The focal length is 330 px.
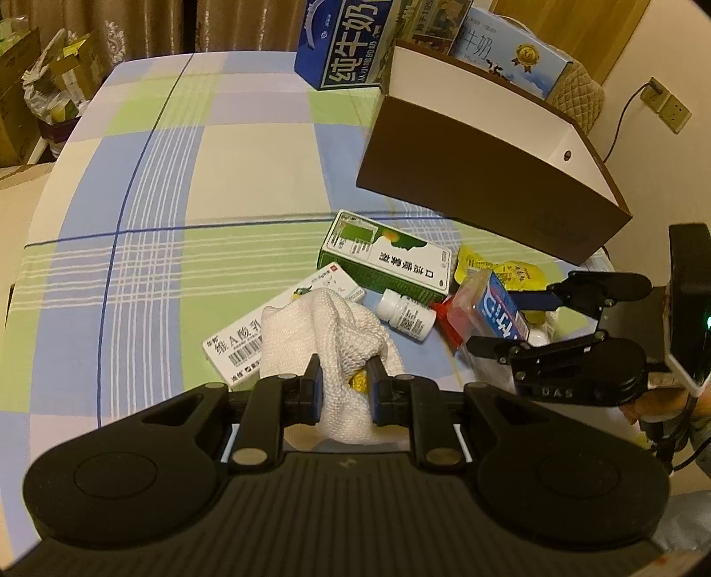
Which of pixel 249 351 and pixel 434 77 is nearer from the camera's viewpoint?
pixel 249 351

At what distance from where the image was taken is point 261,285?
0.899 ft

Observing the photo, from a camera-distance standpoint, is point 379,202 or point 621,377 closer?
point 621,377

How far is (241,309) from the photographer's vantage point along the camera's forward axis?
258 mm

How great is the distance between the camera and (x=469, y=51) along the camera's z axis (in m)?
0.512

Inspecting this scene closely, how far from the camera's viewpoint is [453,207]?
0.359 metres

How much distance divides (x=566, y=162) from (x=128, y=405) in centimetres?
66.5

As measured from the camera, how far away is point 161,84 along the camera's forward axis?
40.5 cm

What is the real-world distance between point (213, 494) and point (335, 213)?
308 millimetres

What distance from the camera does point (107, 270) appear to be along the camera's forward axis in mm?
243

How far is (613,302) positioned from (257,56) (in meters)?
0.662

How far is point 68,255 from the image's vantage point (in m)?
0.236

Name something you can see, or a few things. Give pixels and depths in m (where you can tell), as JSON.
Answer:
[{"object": "checked tablecloth", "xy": [200, 178], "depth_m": 0.321}, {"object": "wall socket", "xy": [667, 107]}, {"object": "white knitted cloth", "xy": [329, 337], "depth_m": 0.144}, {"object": "white medicine box", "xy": [236, 351], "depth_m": 0.211}]

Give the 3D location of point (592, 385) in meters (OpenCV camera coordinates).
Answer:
(0.144, 0.061, 0.149)

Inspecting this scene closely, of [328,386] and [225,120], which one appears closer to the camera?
[328,386]

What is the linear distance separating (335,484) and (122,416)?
0.710 feet

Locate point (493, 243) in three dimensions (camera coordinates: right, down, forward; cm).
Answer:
(17.6, -4.7, 37.1)

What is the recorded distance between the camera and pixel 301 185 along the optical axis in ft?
1.132
